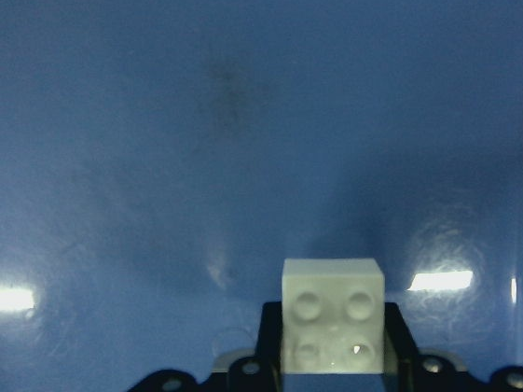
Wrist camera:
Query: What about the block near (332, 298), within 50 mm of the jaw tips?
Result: yes
